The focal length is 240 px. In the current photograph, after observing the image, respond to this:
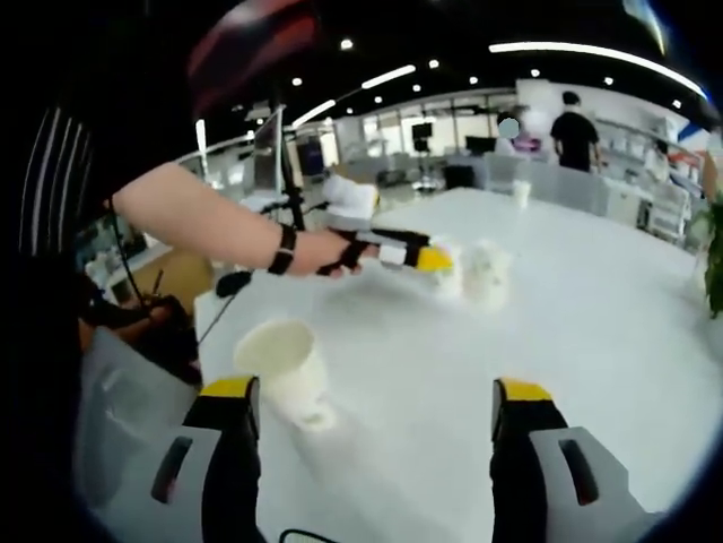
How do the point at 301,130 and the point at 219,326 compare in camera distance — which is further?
the point at 301,130

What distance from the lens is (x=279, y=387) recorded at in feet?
0.48

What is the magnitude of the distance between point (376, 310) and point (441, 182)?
4672 millimetres

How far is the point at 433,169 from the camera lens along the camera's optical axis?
4.55 metres

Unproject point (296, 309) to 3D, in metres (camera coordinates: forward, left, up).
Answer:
(0.393, 0.132, -0.059)

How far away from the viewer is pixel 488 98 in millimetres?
3574

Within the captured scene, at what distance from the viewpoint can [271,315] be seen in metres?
0.39

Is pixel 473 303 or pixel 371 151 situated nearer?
pixel 473 303

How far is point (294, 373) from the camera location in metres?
0.15

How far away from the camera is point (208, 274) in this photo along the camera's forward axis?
1534 mm

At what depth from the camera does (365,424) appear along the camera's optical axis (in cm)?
20.2

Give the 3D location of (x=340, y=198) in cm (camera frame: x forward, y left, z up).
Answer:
(30.1, 4.3, 10.0)

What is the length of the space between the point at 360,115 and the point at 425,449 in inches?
230.23

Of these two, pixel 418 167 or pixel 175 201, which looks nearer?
pixel 175 201

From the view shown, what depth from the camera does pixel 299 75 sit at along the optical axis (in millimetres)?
2883

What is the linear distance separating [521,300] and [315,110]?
5.78 metres

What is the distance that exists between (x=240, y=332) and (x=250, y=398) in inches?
12.88
